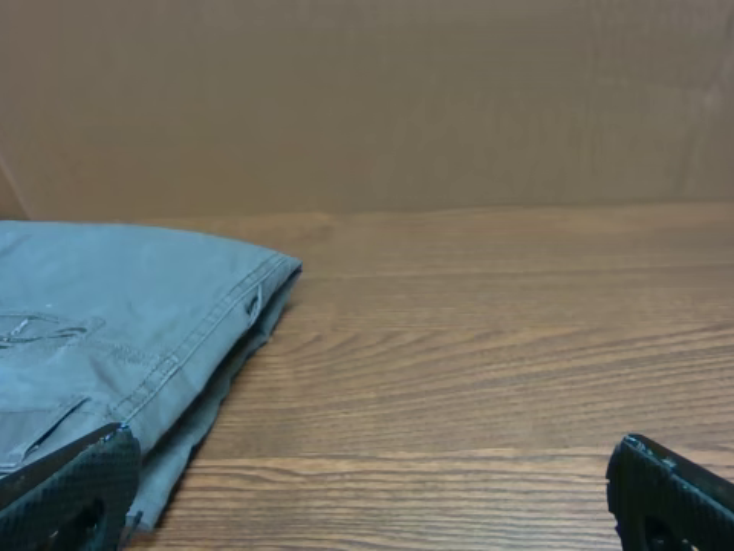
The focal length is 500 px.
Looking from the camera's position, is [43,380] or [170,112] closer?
[43,380]

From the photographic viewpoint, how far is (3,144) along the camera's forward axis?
1.870 ft

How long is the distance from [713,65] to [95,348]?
0.63m

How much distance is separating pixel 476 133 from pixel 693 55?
238 mm

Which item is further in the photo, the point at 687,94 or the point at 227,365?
the point at 687,94

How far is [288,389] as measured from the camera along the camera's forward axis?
1.149 ft

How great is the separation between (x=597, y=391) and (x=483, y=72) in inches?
13.85

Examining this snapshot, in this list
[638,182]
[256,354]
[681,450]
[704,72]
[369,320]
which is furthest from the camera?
[638,182]

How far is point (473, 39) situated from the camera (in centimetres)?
50.6

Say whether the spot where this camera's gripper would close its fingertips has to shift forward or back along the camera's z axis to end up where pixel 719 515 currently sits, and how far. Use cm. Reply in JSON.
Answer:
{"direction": "back", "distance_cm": 3.0}

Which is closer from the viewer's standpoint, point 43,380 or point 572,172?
point 43,380

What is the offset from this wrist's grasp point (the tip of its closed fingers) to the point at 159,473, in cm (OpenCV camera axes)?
(-11.2, 7.2, 17.1)

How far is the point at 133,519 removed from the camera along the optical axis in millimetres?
244

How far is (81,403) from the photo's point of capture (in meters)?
0.24

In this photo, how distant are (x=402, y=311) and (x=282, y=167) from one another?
0.26 metres

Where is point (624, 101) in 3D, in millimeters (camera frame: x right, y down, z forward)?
(285, -192, 540)

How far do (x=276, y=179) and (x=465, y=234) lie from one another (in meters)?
0.23

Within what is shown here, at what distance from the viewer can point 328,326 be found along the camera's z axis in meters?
0.41

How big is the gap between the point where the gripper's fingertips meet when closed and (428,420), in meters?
0.24

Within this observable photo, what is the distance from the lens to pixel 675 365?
35.4 centimetres

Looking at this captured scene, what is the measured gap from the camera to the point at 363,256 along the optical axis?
0.52 m

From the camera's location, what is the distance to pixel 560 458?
0.29 meters

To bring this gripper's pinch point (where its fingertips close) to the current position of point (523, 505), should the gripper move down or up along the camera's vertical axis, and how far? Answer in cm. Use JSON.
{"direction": "down", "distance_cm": 9.0}

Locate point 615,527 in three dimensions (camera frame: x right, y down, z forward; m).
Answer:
(0.129, 0.130, 0.251)

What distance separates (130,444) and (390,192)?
0.53 metres

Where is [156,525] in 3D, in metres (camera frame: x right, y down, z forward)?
(-0.112, 0.133, 0.264)

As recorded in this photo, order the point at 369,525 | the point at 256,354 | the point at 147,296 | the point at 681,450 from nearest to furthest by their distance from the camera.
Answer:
the point at 369,525 → the point at 681,450 → the point at 147,296 → the point at 256,354
